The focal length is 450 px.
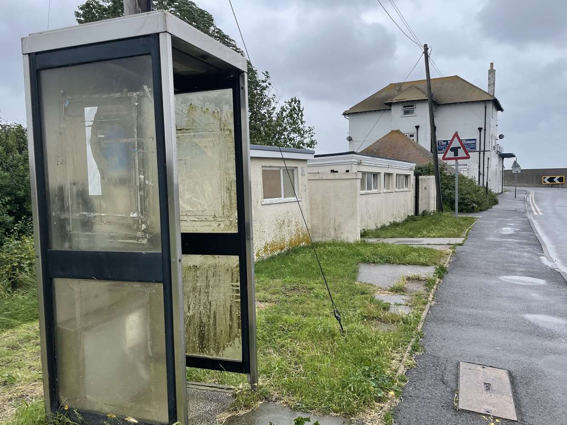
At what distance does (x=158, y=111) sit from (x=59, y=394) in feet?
6.77

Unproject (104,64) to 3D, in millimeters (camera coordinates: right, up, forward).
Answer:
(-1141, 943, 2872)

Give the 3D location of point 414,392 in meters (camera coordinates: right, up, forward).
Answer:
(1.11, -1.54, 3.83)

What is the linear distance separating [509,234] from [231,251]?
13228 mm

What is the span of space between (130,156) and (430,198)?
2100 cm

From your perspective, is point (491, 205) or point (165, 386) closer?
point (165, 386)

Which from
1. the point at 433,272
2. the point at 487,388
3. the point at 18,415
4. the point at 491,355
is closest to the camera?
the point at 18,415

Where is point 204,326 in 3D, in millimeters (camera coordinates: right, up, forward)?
(-697, -1009, 3961)

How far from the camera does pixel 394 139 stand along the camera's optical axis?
3451 centimetres

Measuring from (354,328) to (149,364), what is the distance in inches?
110

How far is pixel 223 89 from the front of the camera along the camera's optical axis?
12.4 feet

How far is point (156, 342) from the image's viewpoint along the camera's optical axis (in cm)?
288

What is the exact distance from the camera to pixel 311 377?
3851 millimetres

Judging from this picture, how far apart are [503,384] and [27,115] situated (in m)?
4.36

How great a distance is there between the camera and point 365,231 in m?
14.6

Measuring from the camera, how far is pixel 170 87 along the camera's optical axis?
2676 millimetres

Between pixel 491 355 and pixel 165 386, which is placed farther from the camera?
pixel 491 355

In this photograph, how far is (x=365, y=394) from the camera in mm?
3562

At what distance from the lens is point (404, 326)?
17.7 ft

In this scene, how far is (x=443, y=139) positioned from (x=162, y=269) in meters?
43.0

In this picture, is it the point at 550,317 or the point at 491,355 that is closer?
the point at 491,355

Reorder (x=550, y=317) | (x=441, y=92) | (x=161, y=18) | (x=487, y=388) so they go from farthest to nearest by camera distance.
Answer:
(x=441, y=92) → (x=550, y=317) → (x=487, y=388) → (x=161, y=18)

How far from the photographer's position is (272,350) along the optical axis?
15.1 feet
